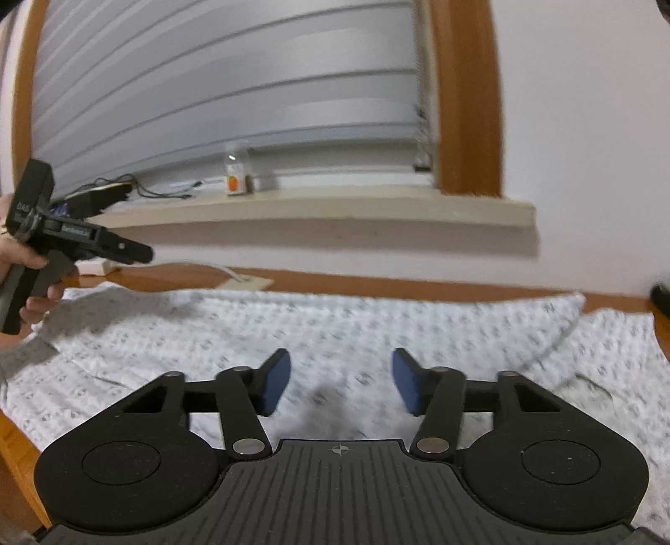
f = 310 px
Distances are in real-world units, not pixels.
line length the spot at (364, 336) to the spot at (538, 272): 265 millimetres.
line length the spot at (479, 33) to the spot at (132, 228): 669 millimetres.
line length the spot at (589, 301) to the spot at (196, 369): 435 millimetres.
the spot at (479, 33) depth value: 259 millimetres.
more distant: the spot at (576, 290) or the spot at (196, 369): The spot at (576, 290).
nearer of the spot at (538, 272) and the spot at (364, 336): The spot at (364, 336).
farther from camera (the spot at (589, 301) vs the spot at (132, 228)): The spot at (132, 228).
